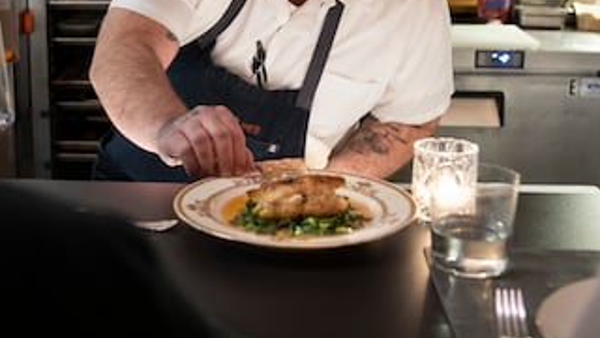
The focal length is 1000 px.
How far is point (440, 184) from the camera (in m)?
1.61
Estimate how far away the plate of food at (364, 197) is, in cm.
161.1
